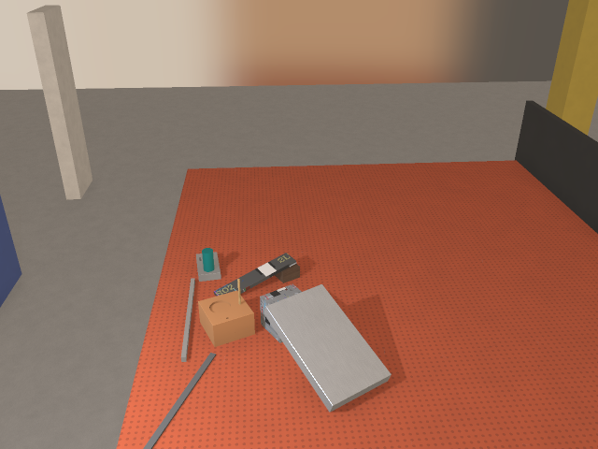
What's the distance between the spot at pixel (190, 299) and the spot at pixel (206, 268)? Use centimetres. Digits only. 9.9
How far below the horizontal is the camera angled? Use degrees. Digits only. 28
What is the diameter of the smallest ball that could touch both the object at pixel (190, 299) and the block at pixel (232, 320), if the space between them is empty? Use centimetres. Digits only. 1.8
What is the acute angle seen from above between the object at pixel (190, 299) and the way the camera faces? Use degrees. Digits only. 6
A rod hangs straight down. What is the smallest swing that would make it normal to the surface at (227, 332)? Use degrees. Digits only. 90
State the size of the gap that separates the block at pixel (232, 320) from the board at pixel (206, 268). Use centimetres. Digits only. 12.5
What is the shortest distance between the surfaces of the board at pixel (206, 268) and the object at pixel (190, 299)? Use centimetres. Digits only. 0.8
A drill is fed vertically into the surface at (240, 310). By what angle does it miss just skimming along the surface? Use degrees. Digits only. 90
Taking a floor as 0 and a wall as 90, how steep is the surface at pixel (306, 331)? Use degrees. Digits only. 19
